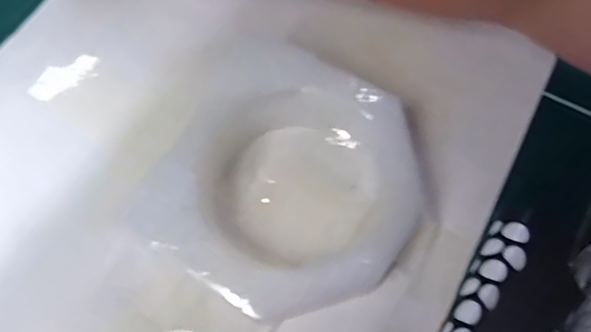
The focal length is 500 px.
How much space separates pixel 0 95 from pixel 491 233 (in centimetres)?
32.3

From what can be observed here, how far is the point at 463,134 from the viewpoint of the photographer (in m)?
0.304

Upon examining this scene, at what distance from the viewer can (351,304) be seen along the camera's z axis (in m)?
0.273

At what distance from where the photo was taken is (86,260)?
0.944 feet

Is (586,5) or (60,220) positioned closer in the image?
(60,220)

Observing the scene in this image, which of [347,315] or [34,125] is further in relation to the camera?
[34,125]

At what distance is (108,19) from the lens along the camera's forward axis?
14.59 inches

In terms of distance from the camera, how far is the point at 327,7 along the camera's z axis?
332 millimetres

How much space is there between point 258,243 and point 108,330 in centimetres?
9.3

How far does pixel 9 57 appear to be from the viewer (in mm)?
356

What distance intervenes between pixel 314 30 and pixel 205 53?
0.074 metres

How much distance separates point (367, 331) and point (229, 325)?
0.075m

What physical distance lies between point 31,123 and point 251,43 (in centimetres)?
15.6

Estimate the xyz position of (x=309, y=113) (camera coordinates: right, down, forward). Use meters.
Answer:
(0.009, -0.031, 0.299)

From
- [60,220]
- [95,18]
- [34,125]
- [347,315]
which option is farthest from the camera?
[95,18]

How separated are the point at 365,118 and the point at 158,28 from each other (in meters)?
0.167

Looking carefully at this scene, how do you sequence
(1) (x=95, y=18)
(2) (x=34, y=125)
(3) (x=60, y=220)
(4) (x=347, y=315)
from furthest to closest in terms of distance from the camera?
(1) (x=95, y=18), (2) (x=34, y=125), (3) (x=60, y=220), (4) (x=347, y=315)

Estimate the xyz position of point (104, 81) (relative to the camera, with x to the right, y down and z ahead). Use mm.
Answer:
(-129, -58, 341)

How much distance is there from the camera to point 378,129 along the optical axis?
0.936 ft

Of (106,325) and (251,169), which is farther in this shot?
(251,169)

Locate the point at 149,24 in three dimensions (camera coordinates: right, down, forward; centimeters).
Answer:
(-10.4, -10.1, 35.7)

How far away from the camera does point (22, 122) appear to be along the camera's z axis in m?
0.334

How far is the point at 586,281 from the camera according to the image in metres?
0.311
